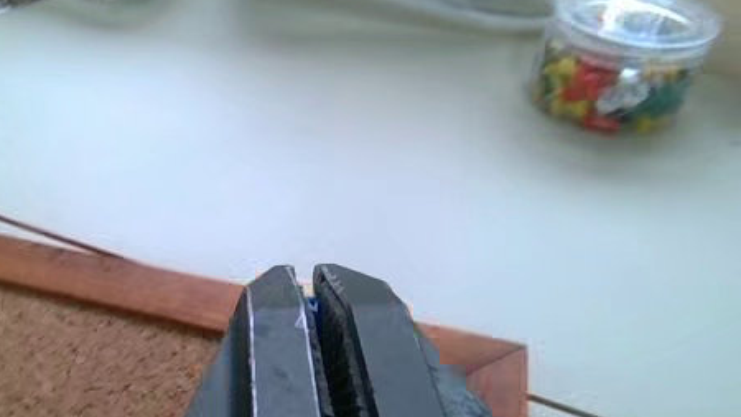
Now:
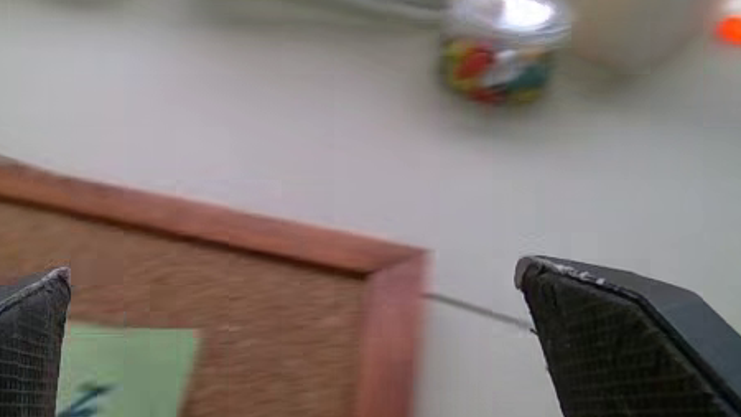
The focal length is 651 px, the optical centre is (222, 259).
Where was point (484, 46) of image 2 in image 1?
[598, 64]
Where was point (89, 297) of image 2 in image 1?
out of view
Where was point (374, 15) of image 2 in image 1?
[448, 27]
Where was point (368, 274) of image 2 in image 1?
hidden
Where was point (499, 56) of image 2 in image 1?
[618, 76]
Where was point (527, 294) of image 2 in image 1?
on the gripper
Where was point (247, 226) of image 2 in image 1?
hidden
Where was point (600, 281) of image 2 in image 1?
on the gripper
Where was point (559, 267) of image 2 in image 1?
on the gripper
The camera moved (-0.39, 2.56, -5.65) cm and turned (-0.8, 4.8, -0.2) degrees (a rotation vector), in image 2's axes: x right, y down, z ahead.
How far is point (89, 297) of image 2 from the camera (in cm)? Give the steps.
In image 1: out of view, so can't triangulate
Depth by eye ≈ 20.8 cm
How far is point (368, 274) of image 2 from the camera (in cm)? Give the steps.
In image 1: hidden, so can't triangulate
Depth by eye ≈ 21.7 cm
